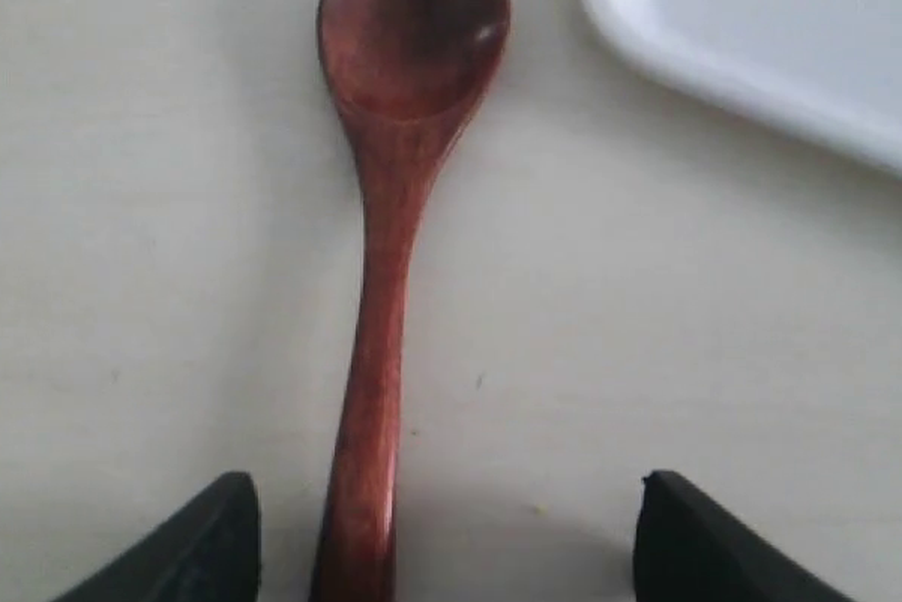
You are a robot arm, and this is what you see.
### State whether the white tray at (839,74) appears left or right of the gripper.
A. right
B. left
A

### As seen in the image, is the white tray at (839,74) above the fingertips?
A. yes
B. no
A

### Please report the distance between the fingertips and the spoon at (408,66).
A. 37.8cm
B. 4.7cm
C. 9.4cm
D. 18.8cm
C

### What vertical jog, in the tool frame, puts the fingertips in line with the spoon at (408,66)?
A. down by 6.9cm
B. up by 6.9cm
B

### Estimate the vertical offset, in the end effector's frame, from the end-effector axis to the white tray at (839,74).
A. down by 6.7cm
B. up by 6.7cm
B

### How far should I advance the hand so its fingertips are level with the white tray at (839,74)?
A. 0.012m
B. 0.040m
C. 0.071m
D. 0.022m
C

